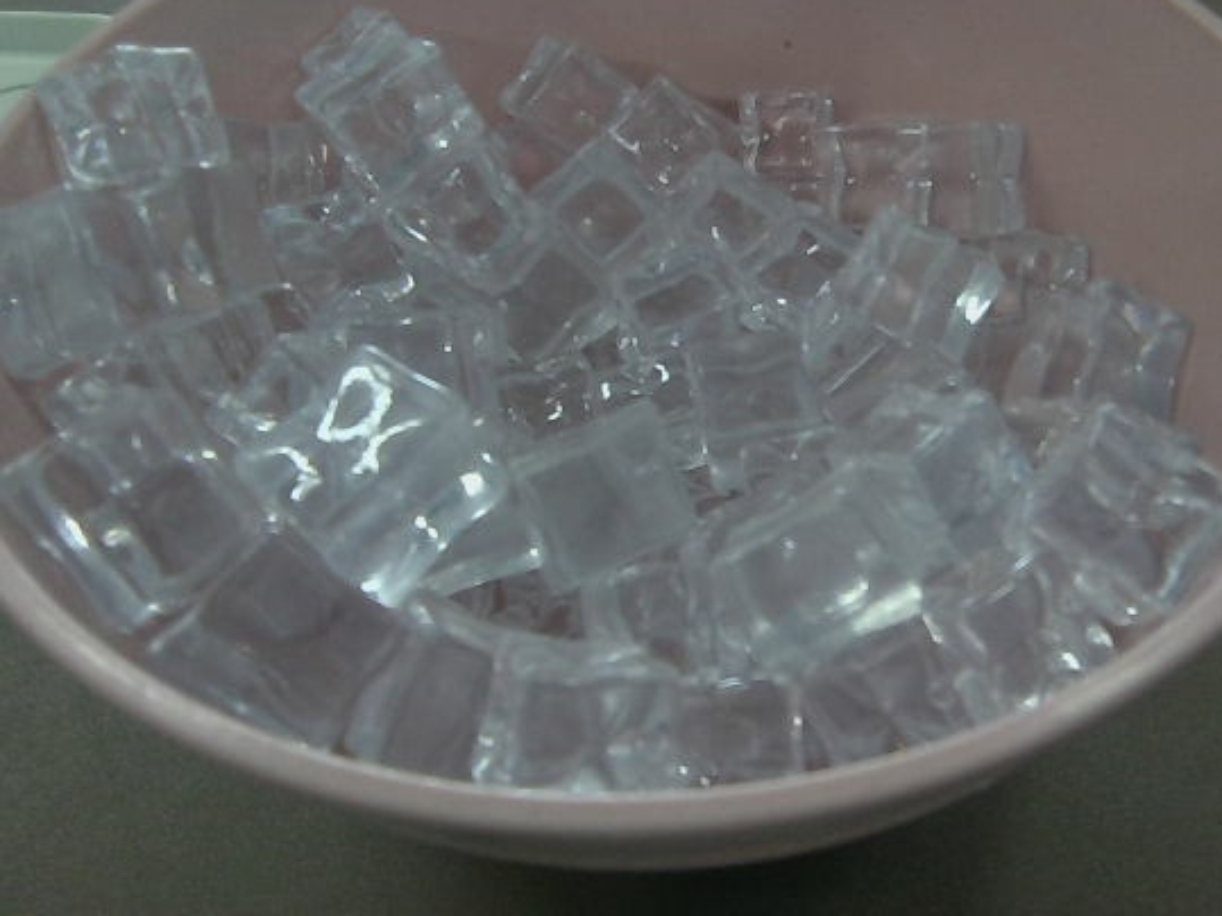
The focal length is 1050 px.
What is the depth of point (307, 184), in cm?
19.2
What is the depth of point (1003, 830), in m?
0.186
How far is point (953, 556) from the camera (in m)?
0.143
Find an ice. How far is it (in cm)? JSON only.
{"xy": [132, 116], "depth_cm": 16.4}
